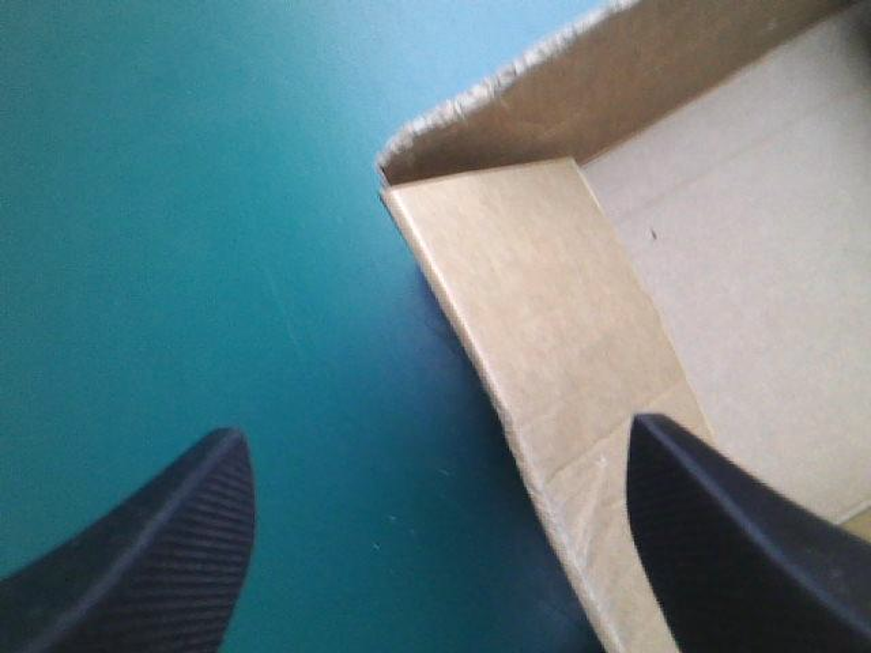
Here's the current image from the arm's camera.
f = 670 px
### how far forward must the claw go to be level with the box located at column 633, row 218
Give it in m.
0.179 m.

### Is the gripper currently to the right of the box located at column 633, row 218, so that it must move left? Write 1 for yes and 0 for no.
0

